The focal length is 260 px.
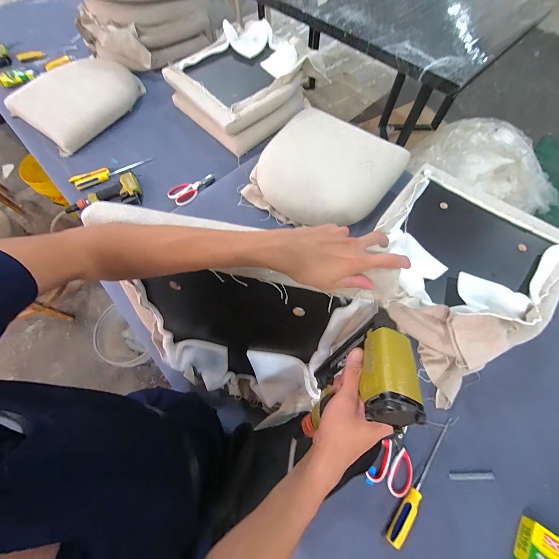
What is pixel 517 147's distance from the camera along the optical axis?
1.59m

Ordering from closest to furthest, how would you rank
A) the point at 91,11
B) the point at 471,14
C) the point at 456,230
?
the point at 456,230 → the point at 91,11 → the point at 471,14

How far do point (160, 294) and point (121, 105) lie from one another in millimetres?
1111

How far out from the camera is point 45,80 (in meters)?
1.19

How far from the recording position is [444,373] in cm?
67.4

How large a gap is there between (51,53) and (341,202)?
1963mm

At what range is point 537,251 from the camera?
2.188 ft

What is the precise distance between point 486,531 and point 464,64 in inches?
69.75

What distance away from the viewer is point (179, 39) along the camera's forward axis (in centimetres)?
125.0

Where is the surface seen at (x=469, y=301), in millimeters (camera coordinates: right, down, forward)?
(432, 50, 587)

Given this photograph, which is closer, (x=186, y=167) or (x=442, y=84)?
(x=186, y=167)

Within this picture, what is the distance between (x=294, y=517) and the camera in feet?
0.86

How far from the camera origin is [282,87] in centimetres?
93.5

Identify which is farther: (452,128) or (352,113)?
(352,113)

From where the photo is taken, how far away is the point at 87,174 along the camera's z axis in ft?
3.21

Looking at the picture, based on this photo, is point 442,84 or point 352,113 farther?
point 352,113

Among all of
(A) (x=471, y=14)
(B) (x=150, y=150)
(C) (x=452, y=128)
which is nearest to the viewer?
(B) (x=150, y=150)

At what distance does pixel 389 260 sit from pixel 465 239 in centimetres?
54.0

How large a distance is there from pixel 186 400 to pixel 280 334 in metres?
0.26

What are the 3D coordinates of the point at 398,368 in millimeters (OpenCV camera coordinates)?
(122, 90, 262)

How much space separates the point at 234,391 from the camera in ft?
2.11

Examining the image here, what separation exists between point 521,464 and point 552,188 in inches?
78.48

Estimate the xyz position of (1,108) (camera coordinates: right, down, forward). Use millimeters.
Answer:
(-1273, -784, 1180)
